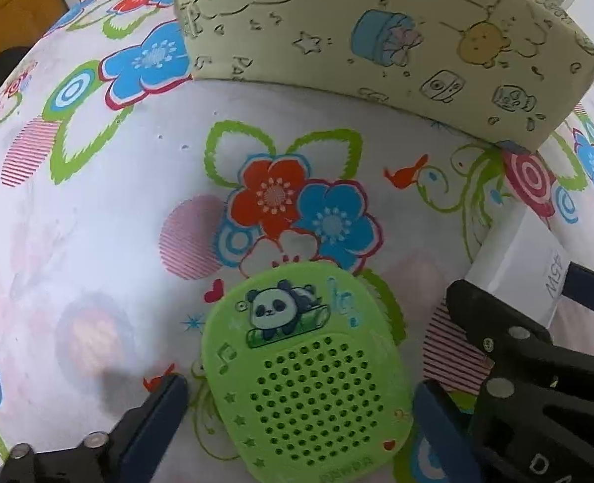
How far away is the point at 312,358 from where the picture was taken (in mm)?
106

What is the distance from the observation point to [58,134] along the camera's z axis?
0.144 meters

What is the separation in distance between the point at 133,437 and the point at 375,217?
125 millimetres

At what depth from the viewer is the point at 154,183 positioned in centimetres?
13.4

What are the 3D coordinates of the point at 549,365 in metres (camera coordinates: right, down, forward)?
(0.074, 0.032, 0.060)

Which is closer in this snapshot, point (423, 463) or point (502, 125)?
point (423, 463)

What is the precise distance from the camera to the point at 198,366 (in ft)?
0.361

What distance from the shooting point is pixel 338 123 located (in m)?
0.150

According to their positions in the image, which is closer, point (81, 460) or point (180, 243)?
point (81, 460)

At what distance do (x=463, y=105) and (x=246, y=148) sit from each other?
11.3 cm

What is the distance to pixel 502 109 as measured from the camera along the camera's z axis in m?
0.121

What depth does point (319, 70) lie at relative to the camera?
137 mm

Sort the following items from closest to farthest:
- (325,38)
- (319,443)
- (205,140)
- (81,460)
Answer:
1. (81,460)
2. (319,443)
3. (325,38)
4. (205,140)

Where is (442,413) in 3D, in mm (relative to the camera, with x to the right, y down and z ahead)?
(44, 49, 72)

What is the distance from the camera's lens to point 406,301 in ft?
0.405

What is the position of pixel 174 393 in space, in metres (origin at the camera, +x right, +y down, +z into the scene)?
(-0.042, 0.050, 0.087)

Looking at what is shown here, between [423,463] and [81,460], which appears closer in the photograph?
[81,460]

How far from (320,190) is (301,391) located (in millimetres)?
86

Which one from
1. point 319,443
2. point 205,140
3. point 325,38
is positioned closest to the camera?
point 319,443

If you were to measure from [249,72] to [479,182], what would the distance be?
0.137 m

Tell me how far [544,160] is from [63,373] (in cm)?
31.9

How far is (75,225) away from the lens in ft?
0.413

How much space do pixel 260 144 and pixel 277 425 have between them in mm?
124
